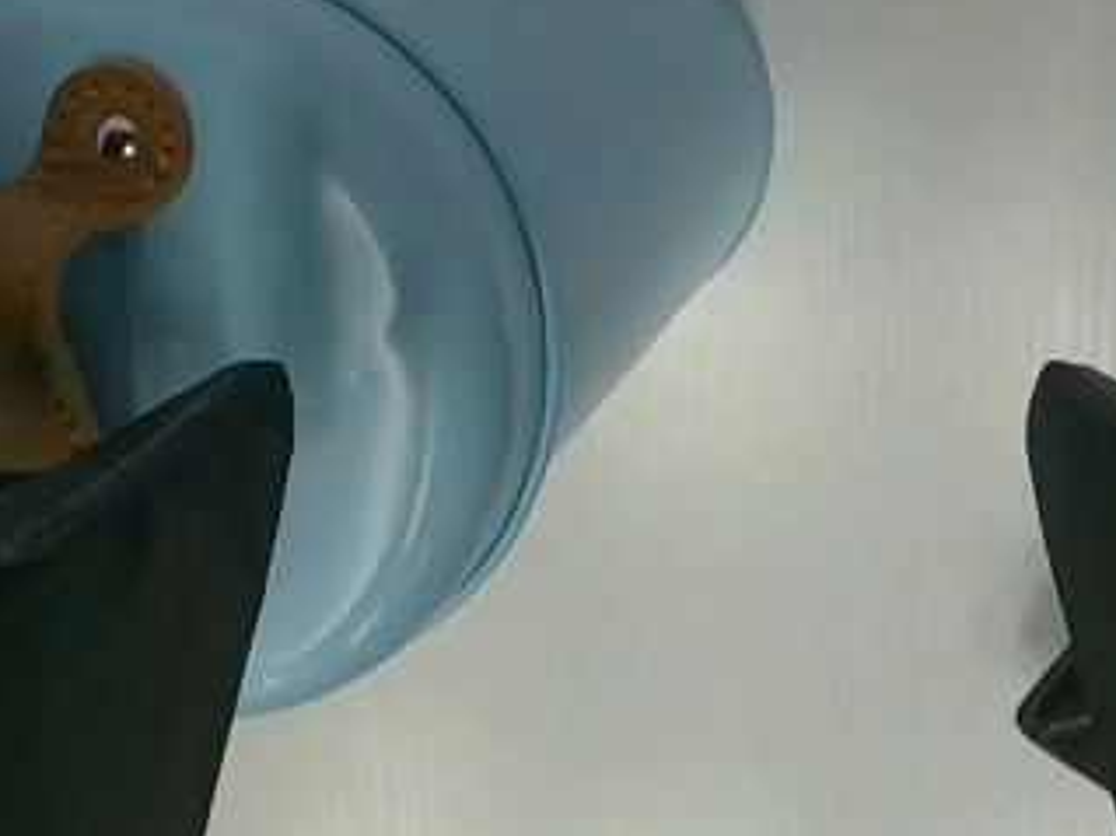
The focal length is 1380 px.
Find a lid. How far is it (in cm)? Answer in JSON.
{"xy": [344, 239], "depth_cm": 16.6}
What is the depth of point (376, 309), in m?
0.166
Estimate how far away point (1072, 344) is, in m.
0.307
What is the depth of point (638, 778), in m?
0.378
